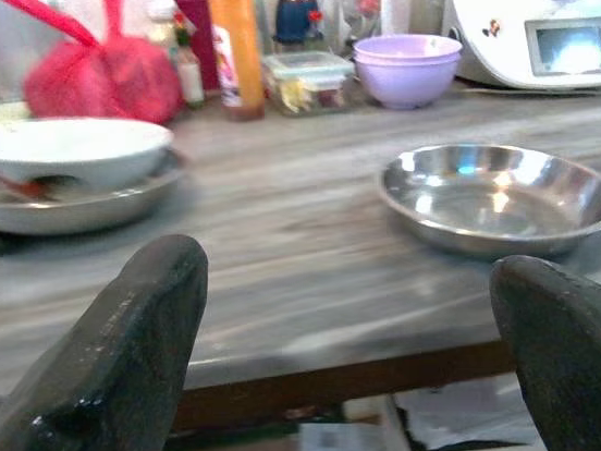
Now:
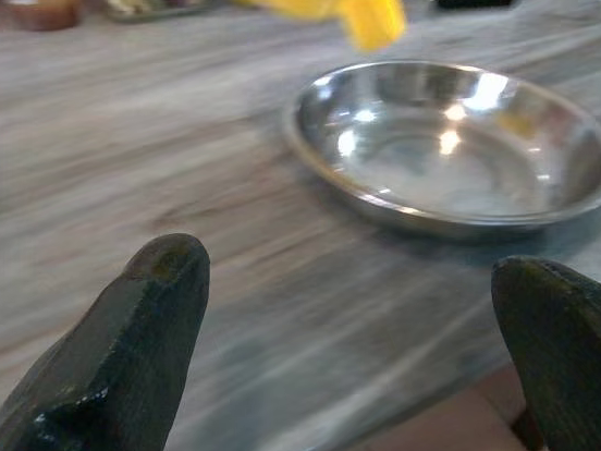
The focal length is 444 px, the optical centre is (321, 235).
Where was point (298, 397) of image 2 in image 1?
[346, 316]
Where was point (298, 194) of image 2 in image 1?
[379, 222]
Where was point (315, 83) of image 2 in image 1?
[400, 156]
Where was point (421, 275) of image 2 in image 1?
[447, 273]
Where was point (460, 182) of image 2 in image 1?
[497, 225]
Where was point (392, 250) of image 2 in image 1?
[431, 258]
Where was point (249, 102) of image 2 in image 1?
[363, 169]
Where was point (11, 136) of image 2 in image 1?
[214, 178]
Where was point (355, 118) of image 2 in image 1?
[430, 181]
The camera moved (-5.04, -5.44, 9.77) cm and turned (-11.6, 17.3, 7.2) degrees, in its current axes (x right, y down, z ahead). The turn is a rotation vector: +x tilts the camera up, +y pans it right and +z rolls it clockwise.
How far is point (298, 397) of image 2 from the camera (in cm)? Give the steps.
Match in image 1: (346, 316)
Lens distortion: small
With the camera's turn undone = (346, 316) rotated by (11.6, -17.3, -7.2) degrees = (215, 230)
Parallax in y = 230 - 397 = -167 px
Pixels from centre = 230 - 235 = -5 px
Depth = (focal length * move down - pixels from centre * move ahead) / parallax = (444 * (-5.44) - (-5) * 9.77) / (-167) = (-2415.36 - (-48.85)) / (-167) = -2366.51 / (-167) = 14.2 cm
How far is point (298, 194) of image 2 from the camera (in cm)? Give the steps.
Match in image 1: (379, 222)
Lens distortion: small
With the camera's turn undone = (379, 222) rotated by (11.6, -17.3, -7.2) degrees = (235, 130)
Parallax in y = 130 - 194 = -64 px
Pixels from centre = 130 - 235 = -105 px
Depth = (focal length * move down - pixels from centre * move ahead) / parallax = (444 * (-5.44) - (-105) * 9.77) / (-64) = (-2415.36 - (-1025.85)) / (-64) = -1389.51 / (-64) = 21.7 cm
